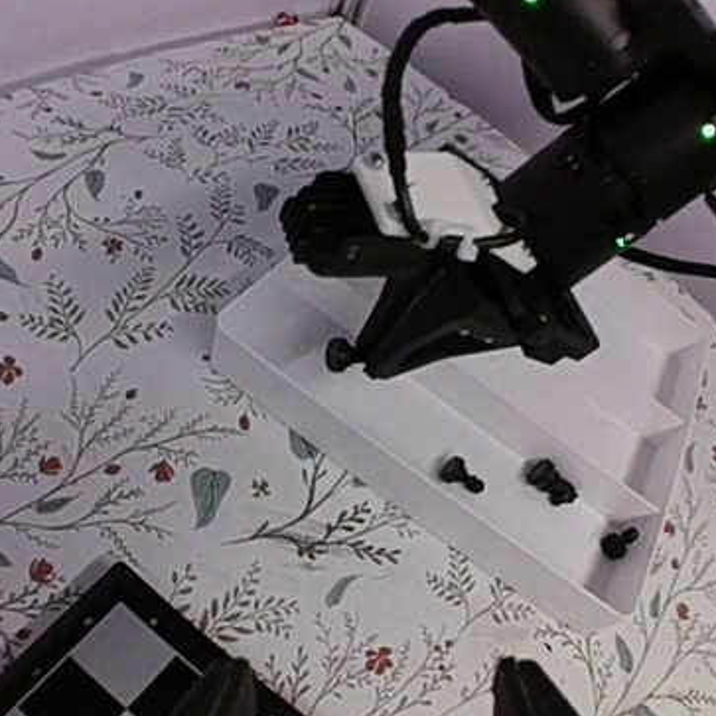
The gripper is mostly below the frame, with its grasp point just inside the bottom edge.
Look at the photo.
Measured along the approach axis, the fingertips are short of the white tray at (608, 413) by 304 mm.
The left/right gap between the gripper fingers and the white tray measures 154 mm to the right.
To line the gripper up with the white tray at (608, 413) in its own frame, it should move 154 mm to the right and 134 mm down.
